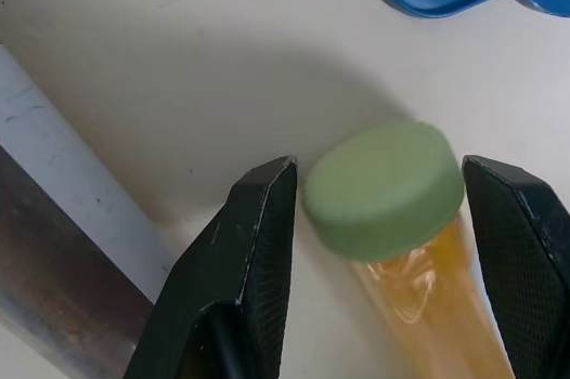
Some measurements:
width of the green cap at (381, 193)? I need it in cm. Round it. Number only.
4
